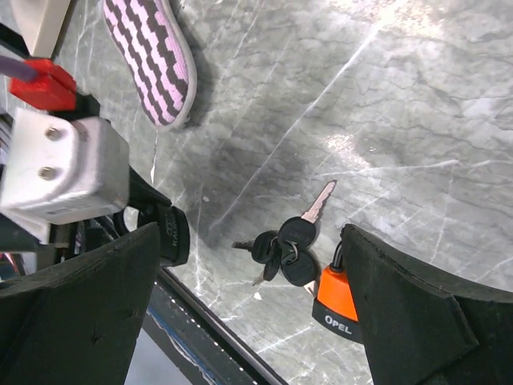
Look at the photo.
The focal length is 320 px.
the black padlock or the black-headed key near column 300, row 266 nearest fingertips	black-headed key
